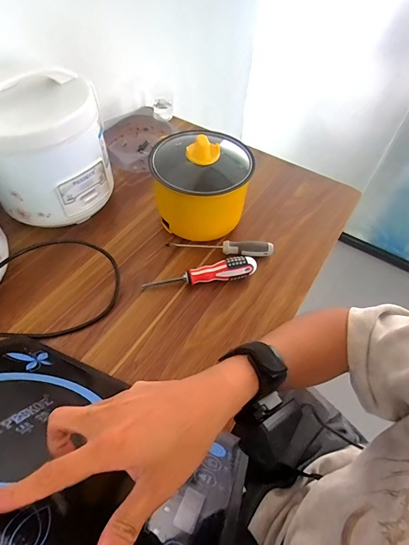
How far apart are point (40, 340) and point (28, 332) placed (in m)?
0.03

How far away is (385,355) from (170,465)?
227mm

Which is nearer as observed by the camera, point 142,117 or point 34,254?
point 34,254

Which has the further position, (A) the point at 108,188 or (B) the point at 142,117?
(B) the point at 142,117

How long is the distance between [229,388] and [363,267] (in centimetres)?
151.9

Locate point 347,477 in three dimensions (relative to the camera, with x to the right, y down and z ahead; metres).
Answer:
(0.176, 0.252, 0.399)

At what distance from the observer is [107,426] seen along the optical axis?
237 millimetres

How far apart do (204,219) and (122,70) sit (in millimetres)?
769

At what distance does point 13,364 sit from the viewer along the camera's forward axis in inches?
15.07

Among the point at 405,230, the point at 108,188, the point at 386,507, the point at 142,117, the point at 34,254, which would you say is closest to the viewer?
the point at 386,507

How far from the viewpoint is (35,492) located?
21.5 centimetres

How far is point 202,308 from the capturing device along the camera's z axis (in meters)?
0.50

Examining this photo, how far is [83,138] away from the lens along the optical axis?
20.53 inches

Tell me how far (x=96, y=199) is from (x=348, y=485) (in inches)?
22.30

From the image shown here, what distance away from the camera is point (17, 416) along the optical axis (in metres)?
0.30

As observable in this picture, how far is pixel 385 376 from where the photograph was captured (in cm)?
31.8

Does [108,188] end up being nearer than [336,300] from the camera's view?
Yes

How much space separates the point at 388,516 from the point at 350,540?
0.153ft

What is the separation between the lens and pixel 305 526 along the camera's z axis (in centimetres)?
37.1

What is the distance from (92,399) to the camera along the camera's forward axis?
37.1 cm

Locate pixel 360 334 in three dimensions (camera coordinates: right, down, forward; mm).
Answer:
(164, 65, 339)

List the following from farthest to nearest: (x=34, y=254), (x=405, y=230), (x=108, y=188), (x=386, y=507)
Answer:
1. (x=405, y=230)
2. (x=108, y=188)
3. (x=34, y=254)
4. (x=386, y=507)

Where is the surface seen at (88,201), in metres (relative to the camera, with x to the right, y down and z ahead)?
(-0.206, -0.126, 0.577)
